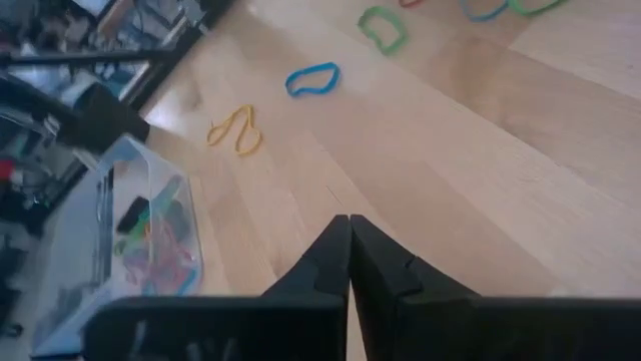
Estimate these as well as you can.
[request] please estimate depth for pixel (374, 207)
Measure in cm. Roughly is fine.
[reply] 23
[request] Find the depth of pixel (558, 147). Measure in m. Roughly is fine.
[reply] 0.18
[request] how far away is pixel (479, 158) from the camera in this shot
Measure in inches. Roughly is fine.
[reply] 8
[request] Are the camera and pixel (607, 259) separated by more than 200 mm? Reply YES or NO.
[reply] NO.
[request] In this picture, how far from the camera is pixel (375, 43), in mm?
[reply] 310
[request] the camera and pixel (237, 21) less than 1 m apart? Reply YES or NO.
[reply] YES.
